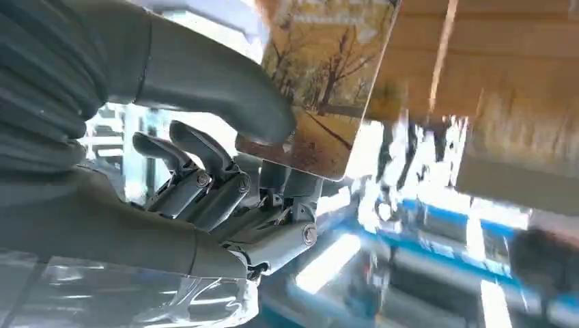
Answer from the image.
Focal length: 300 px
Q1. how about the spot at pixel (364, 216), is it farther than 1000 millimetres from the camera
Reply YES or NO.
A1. YES.

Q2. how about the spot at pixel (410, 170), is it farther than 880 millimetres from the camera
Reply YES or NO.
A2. YES.

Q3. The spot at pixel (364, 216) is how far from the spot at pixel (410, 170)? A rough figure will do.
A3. Straight line: 53 centimetres.

